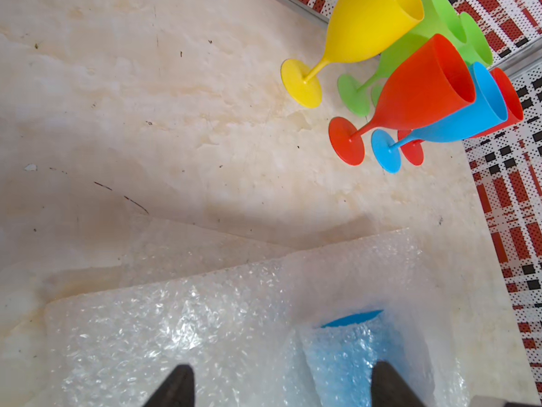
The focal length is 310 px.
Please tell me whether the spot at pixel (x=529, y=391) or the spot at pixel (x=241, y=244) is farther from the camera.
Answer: the spot at pixel (x=529, y=391)
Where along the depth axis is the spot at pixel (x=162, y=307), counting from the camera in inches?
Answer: 9.6 inches
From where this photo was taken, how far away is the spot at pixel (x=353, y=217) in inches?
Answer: 16.7 inches
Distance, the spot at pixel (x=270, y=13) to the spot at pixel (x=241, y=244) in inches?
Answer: 13.2 inches
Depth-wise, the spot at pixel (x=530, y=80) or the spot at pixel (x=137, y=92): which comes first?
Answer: the spot at pixel (x=137, y=92)
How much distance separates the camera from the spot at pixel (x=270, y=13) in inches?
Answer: 18.1 inches
